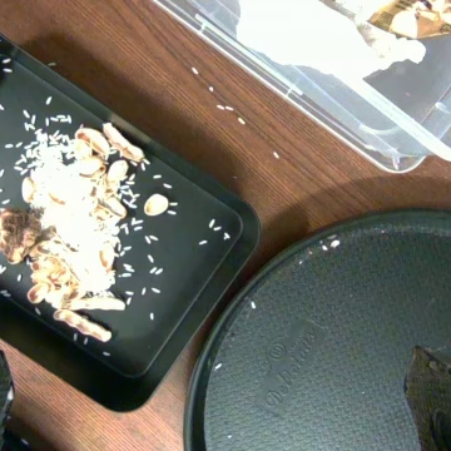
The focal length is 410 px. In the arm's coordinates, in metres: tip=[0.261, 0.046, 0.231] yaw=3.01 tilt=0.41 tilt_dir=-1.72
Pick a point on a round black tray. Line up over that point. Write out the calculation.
Round black tray: at (405, 279)
Spot straight below the gripper: (209, 255)
Gap right in the picture ≈ 0.162 m
Gap up in the picture ≈ -0.019 m
Picture right, in the arm's axes = (cos(yaw), sin(yaw)) = (cos(3.01), sin(3.01)) = (-0.991, 0.131)
Picture up, in the arm's axes = (-sin(yaw), cos(yaw)) = (-0.131, -0.991)
Move = gap right × picture right + gap up × picture up = 0.162 × (-0.991, 0.131) + (-0.019) × (-0.131, -0.991) = (-0.158, 0.040) m
Goal = tip + move = (0.261, 0.046) + (-0.158, 0.040) = (0.103, 0.086) m
Distance to move = √((-0.158)² + 0.040²) = 0.163 m
Lined up already (within 0.02 m)? 0.163 ≥ 0.02, so no
